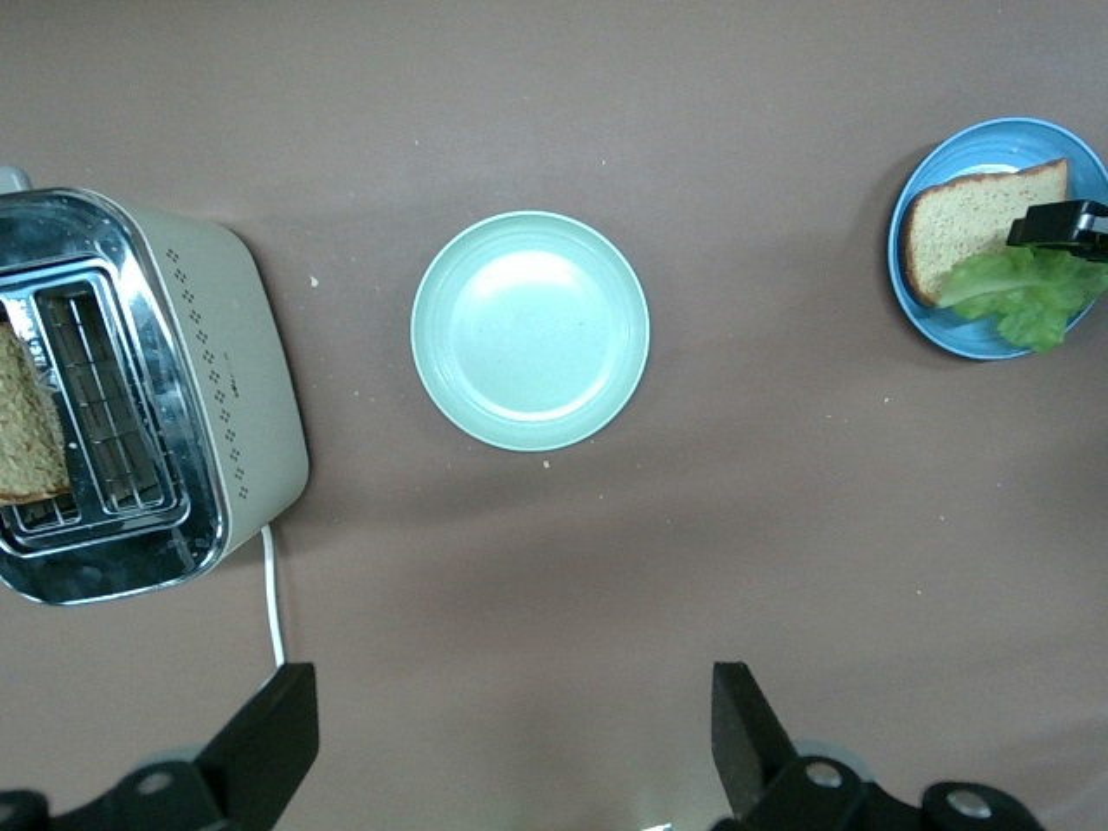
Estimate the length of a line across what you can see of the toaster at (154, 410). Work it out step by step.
Physical size: about 24.1 cm
Edges: (154, 210), (154, 589)
Size in the image = 589 - 210 = 379 px
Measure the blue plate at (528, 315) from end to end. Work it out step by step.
Physical size: about 20.0 cm
Edges: (529, 212), (529, 450)
Size in the image = 450 - 212 = 238 px
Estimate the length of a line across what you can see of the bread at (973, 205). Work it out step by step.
Physical size: about 6.9 cm
Edges: (954, 181), (1005, 244)
Size in the image = sqrt((1005 - 954)^2 + (244 - 181)^2) = 81 px
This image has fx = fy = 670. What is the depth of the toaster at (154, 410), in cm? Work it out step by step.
Depth = focal length * physical size / size in the image = 670 * 24.1 / 379 = 42.6 cm
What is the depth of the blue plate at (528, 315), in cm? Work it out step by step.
Depth = focal length * physical size / size in the image = 670 * 20.0 / 238 = 56.3 cm
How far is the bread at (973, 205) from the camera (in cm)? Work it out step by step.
Depth = focal length * physical size / size in the image = 670 * 6.9 / 81 = 57.1 cm
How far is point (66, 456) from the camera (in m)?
0.41
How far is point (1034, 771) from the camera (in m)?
0.68
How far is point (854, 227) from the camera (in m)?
0.58
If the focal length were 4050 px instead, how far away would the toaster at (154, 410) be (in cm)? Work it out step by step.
Depth = focal length * physical size / size in the image = 4050 * 24.1 / 379 = 257.5 cm
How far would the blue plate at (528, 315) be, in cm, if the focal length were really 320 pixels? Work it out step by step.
Depth = focal length * physical size / size in the image = 320 * 20.0 / 238 = 26.9 cm
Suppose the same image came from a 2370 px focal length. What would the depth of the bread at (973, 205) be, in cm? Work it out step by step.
Depth = focal length * physical size / size in the image = 2370 * 6.9 / 81 = 201.9 cm
